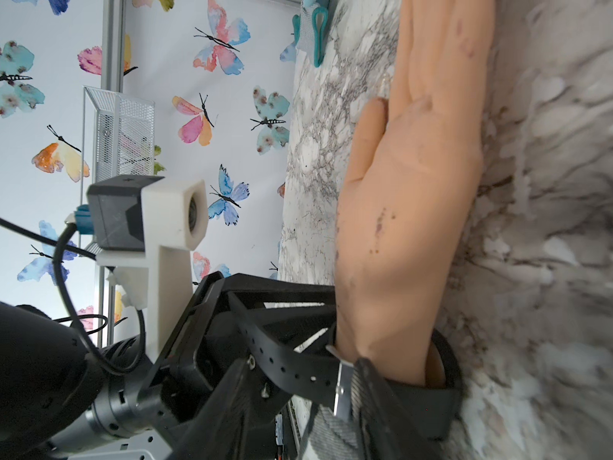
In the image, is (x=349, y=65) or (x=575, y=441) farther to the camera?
(x=349, y=65)

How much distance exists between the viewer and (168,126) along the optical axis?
597 millimetres

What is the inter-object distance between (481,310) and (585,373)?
32mm

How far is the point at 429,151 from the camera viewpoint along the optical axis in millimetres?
89

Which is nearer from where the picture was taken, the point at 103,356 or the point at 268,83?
the point at 103,356

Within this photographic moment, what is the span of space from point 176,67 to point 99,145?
238mm

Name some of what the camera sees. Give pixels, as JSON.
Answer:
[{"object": "watch", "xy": [437, 398]}]

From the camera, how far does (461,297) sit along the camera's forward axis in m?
0.11

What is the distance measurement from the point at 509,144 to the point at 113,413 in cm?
22.3

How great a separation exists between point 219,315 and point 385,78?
0.18 meters

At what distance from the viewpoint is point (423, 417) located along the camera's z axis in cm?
10.2

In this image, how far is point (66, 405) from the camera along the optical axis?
12.6cm

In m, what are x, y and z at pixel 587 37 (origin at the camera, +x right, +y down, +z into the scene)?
(0.081, -0.052, 0.078)

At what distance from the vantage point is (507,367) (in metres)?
0.09

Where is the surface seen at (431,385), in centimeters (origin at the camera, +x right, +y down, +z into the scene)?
(5.1, 6.0, 11.0)

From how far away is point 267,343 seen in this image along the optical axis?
0.11 meters

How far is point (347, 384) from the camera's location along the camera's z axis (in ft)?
0.32

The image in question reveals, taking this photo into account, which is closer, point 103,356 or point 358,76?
point 103,356
